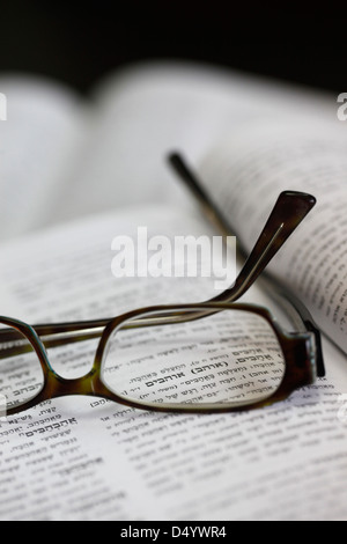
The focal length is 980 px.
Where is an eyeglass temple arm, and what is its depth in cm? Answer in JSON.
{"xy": [263, 247], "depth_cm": 32.2}
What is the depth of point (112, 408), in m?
0.303
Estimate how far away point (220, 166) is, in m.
0.407
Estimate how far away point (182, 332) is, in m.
0.328
